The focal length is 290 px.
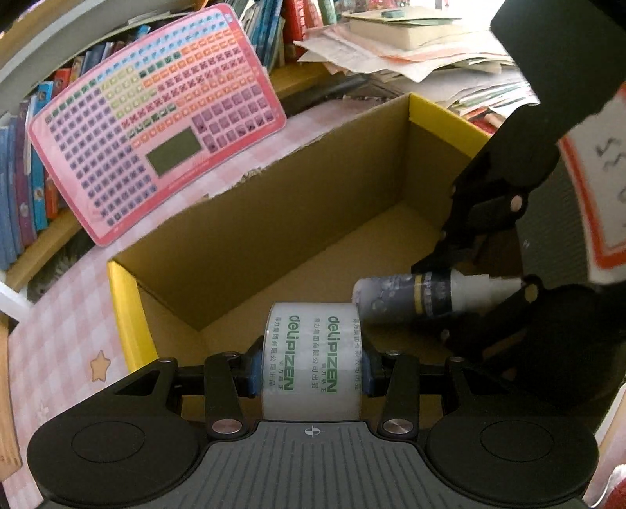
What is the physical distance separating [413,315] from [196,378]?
0.134 meters

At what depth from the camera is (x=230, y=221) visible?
17.7cm

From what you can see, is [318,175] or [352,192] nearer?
[318,175]

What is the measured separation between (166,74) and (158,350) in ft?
1.102

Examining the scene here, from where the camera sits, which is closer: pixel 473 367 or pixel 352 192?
pixel 473 367

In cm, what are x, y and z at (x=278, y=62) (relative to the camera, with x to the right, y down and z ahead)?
(-6.3, -36.6, 41.8)

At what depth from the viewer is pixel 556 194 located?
3.13 inches

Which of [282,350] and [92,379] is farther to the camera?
[92,379]

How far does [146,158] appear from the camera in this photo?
0.309 meters

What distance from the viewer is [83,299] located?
28.7 centimetres

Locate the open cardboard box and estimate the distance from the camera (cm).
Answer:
[297, 219], 21.2 cm

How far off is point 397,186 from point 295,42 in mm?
332

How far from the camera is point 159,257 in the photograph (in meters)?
0.163

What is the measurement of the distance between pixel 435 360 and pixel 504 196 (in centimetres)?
13.7

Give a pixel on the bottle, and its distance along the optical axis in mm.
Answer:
(423, 298), 169 mm

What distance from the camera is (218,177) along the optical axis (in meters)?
0.347

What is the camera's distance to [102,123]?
0.850 ft

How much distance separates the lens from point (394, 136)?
0.199 meters

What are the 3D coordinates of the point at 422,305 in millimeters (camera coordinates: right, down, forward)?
(67, 22, 169)
